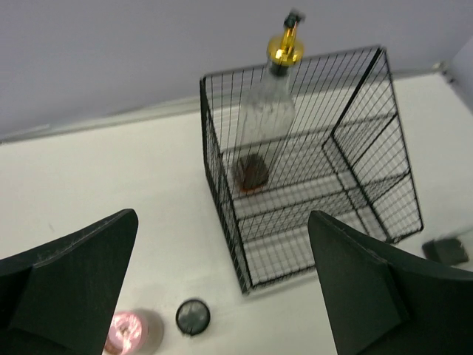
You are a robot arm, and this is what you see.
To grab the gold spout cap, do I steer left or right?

To center on the gold spout cap, the arm must translate right.

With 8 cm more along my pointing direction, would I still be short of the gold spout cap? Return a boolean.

true

